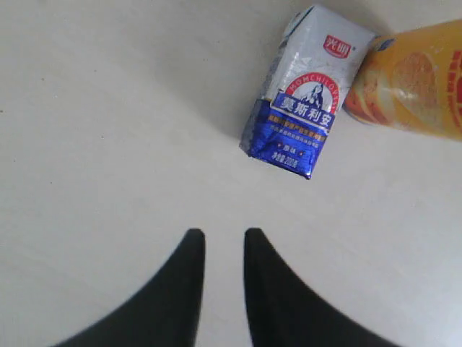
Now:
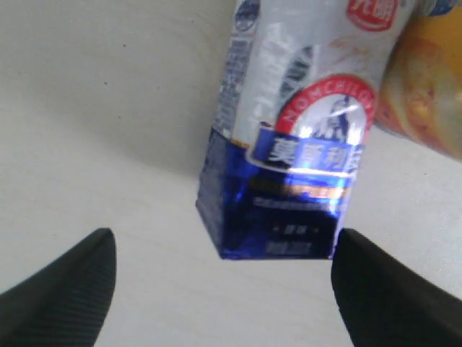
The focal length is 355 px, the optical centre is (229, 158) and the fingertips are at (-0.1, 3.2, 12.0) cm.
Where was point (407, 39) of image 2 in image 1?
[366, 61]
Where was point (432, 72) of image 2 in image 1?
[376, 74]
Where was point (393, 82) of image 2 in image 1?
[359, 83]
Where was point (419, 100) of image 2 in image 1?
[370, 89]
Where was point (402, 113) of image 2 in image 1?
[362, 99]
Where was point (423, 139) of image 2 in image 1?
[373, 114]
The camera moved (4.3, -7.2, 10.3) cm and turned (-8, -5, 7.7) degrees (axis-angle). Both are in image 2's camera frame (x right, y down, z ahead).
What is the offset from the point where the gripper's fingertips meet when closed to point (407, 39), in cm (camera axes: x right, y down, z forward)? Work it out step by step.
Same point in image 1: (366, 61)
Lens distortion: small
With the camera's turn undone = (366, 61) rotated by (8, 5, -7.7) degrees = (392, -21)
Shift in y = -21 − 39 = -60 px
Pixels from centre = -21 − 158 = -179 px
Depth = (focal length × move down − pixels from centre × move ahead) / shift = (355 × (-7.2) − (-179) × 10.3) / (-60) = (-2556 − (-1843.7)) / (-60) = -712.3 / (-60) = 11.9 cm
Right of the camera = (x − centre x) × depth / focal length = (407 − 229) × 11.9 / 355 = 6.0 cm
Down from the camera = (y − centre y) × depth / focal length = (39 − 158) × 11.9 / 355 = -4.0 cm
From the fingertips = (right, down, depth) − fingertips = (6.0, -4.0, 11.9) − (-0.1, 3.2, 12.0) = (6.1, -7.2, -0.1) cm
If I closed now, would that point be between the fingertips? no
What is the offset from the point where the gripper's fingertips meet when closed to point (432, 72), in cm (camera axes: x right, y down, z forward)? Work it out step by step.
Same point in image 1: (376, 74)
Lens distortion: small
With the camera's turn undone = (376, 74) rotated by (8, 5, -7.7) degrees = (405, -9)
Shift in y = -9 − 72 = -81 px
Pixels from centre = -9 − 158 = -167 px
Depth = (focal length × move down − pixels from centre × move ahead) / shift = (355 × (-7.2) − (-167) × 10.3) / (-81) = (-2556 − (-1720.1)) / (-81) = -835.9 / (-81) = 10.3 cm
Right of the camera = (x − centre x) × depth / focal length = (432 − 229) × 10.3 / 355 = 5.9 cm
Down from the camera = (y − centre y) × depth / focal length = (72 − 158) × 10.3 / 355 = -2.5 cm
From the fingertips = (right, down, depth) − fingertips = (5.9, -2.5, 10.3) − (-0.1, 3.2, 12.0) = (6.0, -5.7, -1.7) cm
If I closed now, would that point be between the fingertips? no
